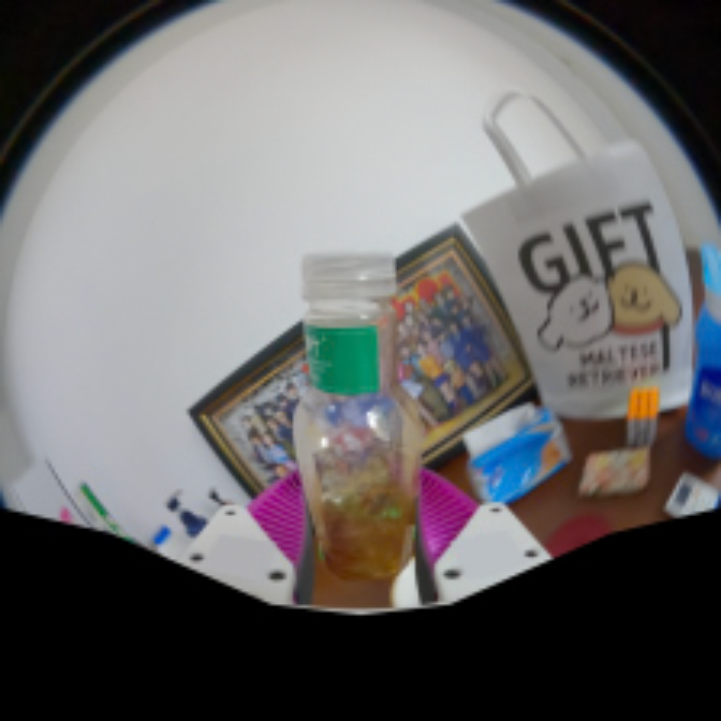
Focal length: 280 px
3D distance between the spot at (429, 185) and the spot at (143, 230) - 24.3 inches
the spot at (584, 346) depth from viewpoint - 10.9 inches
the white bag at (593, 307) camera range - 9.6 inches
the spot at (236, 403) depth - 18.7 inches
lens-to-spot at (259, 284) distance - 18.5 inches
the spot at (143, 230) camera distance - 16.7 inches
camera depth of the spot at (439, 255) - 17.4 inches
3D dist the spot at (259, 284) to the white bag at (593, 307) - 20.4 inches
